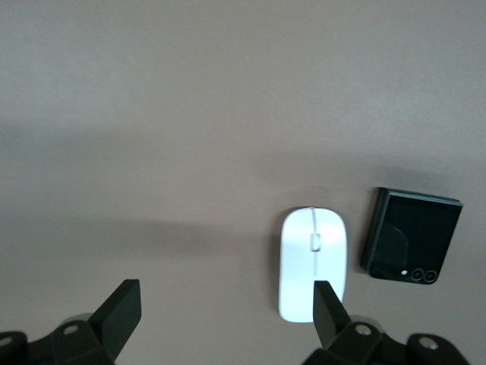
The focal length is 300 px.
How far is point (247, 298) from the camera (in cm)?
27.6
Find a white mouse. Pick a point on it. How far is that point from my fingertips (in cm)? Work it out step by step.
Where the fingertips would meet: pixel (226, 297), depth ≈ 16.4 cm
White mouse: pixel (313, 245), depth ≈ 24.4 cm
Ahead = object depth - fingertip depth = 24.4 - 16.4 = 8.0 cm
Right of the fingertips ≈ 6.7 cm
Down from the fingertips ≈ -1.3 cm
Straight-line distance = √(ahead² + right² + down²) = √(8.0² + 6.7² + (-1.3)²) = 10.5 cm
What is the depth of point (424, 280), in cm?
27.5
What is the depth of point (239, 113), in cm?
24.2
